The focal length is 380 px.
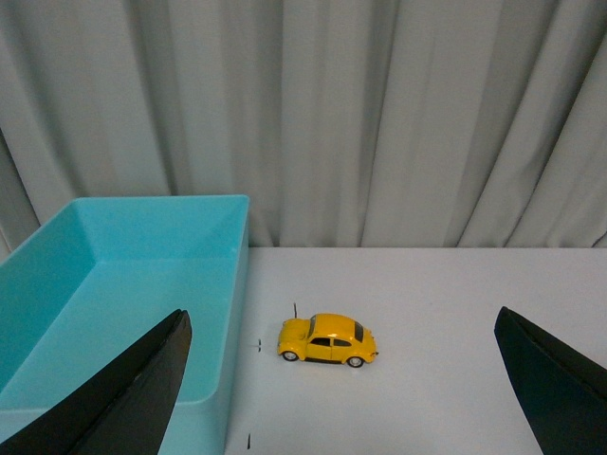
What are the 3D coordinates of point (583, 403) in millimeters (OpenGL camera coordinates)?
(55, -33, -73)

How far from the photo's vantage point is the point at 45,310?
0.433 meters

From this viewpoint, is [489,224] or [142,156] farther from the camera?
[489,224]

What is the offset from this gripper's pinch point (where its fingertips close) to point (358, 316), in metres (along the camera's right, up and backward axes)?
(0.059, -0.082, -0.367)

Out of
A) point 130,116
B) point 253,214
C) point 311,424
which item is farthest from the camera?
point 253,214

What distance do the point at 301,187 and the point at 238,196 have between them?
8.8 cm

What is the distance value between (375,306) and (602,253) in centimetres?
40.7

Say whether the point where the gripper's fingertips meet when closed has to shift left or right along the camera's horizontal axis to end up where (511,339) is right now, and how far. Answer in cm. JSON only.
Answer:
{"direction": "right", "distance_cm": 4.3}

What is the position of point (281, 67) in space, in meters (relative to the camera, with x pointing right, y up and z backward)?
(-0.026, 0.199, -0.454)

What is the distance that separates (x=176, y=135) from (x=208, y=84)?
0.086 metres

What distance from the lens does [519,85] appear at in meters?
0.465

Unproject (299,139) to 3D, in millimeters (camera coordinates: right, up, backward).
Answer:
(-5, 120, -486)

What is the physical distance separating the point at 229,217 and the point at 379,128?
231 millimetres

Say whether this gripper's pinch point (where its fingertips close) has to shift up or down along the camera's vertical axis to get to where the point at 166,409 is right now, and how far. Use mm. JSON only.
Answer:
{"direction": "down", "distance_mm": 20}

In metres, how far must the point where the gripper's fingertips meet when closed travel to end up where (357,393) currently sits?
0.311

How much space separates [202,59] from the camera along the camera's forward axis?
1.419 feet

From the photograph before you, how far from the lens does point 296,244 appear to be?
23.33 inches

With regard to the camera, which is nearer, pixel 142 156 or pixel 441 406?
pixel 441 406

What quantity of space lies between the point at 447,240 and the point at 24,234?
0.637 m

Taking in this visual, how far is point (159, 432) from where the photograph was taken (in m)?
0.084

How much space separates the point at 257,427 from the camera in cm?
34.4

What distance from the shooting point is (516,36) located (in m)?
0.434

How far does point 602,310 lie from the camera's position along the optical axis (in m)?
0.485

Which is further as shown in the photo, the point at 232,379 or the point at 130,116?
the point at 130,116

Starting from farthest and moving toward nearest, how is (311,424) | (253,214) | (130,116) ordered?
(253,214)
(130,116)
(311,424)

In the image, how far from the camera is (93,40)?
41.5cm

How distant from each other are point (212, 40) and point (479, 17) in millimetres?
294
